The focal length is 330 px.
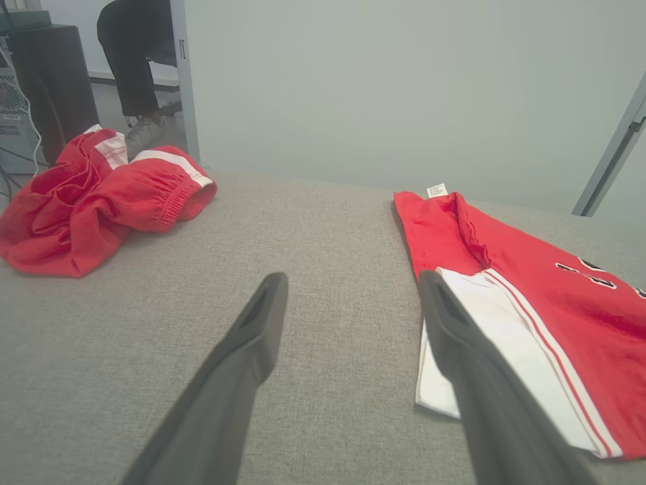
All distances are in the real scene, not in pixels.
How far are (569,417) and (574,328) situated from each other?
0.259 feet

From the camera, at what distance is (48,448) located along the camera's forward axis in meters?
0.19

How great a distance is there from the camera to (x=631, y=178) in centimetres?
74.3

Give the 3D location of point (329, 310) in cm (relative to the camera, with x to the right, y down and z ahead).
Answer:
(0.5, 5.5, 26.7)

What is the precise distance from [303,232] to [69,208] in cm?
20.4

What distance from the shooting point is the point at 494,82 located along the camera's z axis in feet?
2.24

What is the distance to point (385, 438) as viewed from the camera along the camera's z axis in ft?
0.63

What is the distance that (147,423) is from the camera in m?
0.20

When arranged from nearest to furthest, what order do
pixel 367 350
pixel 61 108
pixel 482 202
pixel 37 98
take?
1. pixel 367 350
2. pixel 482 202
3. pixel 37 98
4. pixel 61 108

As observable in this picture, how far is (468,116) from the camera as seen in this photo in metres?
0.72

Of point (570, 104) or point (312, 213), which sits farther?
point (570, 104)

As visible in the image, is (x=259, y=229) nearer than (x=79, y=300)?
No

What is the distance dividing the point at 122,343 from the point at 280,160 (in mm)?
657

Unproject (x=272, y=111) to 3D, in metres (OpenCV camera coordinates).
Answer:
(-0.113, -0.295, 0.776)

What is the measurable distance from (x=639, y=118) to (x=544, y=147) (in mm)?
218

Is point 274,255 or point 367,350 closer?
point 367,350

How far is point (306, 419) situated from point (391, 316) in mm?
104

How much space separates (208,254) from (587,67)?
0.83 meters

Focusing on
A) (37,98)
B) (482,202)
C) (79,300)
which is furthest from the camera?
(37,98)

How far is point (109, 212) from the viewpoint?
298 mm

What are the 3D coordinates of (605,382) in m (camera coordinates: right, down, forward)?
(0.209, 0.104, 0.215)

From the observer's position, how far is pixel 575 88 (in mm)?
663

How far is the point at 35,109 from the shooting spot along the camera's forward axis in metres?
1.20
